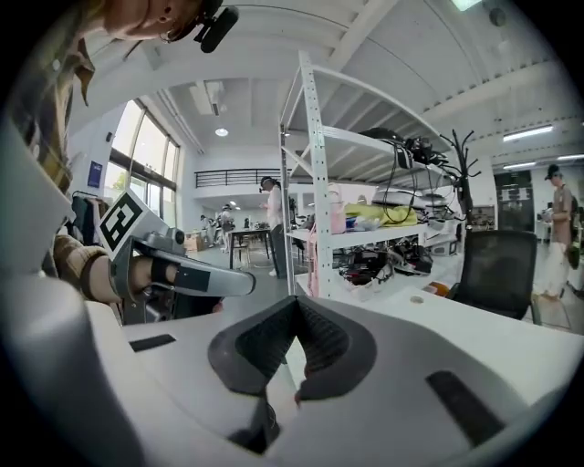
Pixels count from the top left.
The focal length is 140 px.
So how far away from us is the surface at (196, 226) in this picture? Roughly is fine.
552 cm
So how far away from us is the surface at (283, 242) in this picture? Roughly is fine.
200 cm
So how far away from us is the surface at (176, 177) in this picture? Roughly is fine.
447 cm
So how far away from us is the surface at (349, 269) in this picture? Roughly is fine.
90 cm
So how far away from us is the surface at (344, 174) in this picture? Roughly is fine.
104 cm
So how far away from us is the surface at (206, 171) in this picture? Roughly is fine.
555 cm
